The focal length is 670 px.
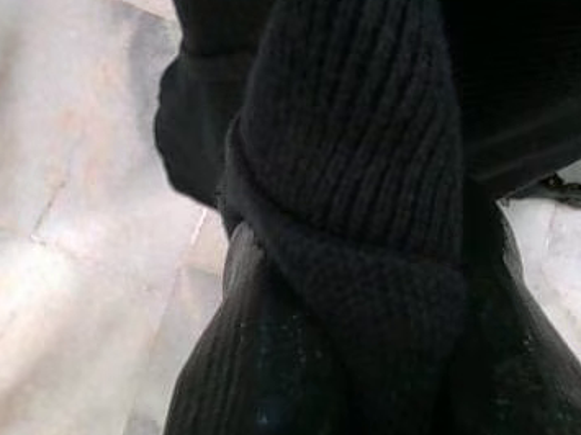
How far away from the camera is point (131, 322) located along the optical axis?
784 millimetres

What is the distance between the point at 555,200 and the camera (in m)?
0.739

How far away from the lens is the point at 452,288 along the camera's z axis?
2.31 inches

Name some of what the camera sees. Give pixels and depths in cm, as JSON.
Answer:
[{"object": "black ribbed-knit garment", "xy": [388, 169], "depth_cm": 5.8}]

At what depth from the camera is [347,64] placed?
0.056 metres

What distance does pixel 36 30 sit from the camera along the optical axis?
33.35 inches

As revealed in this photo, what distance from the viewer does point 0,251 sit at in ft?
2.671

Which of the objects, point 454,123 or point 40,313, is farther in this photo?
point 40,313

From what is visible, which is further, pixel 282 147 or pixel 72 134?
pixel 72 134

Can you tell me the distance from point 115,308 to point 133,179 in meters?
0.154

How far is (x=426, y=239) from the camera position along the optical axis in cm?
6.0

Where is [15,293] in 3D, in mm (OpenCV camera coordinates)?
(-327, 90, 805)

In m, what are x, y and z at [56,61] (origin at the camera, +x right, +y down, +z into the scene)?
(-0.296, -0.199, 0.838)

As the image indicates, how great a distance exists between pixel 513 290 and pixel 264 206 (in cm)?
2.5

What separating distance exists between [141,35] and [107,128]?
0.126 meters

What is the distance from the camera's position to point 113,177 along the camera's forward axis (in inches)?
31.83

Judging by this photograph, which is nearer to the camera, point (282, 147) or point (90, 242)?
point (282, 147)

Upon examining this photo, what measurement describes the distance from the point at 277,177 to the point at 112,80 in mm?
811
